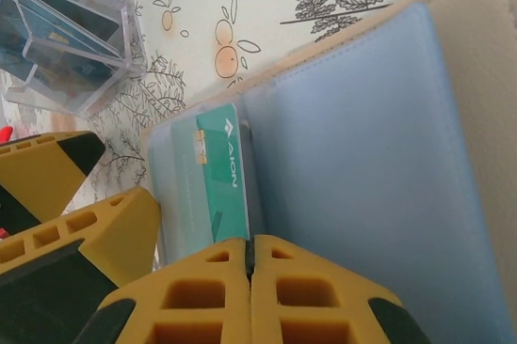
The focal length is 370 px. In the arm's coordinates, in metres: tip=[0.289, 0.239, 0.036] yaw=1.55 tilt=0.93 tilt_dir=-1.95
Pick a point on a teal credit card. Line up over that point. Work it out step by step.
Teal credit card: at (224, 164)
Going straight down, the gripper lands at: (292, 238)
Gap right in the picture ≈ -0.017 m
Gap up in the picture ≈ 0.020 m
Picture right, in the arm's axes = (cos(yaw), sin(yaw)) = (cos(1.55), sin(1.55)) = (0.021, 1.000)
Picture up, in the arm's axes = (-sin(yaw), cos(yaw)) = (-1.000, 0.021)
Move = gap right · picture right + gap up · picture up = -0.017 · (0.021, 1.000) + 0.020 · (-1.000, 0.021) = (-0.020, -0.017) m
Goal = tip + move = (0.289, 0.239) + (-0.020, -0.017) = (0.269, 0.222) m
Distance to move = √((-0.020)² + (-0.017)²) = 0.026 m
Lined up to begin with (within 0.02 m)? 0.026 ≥ 0.02, so no
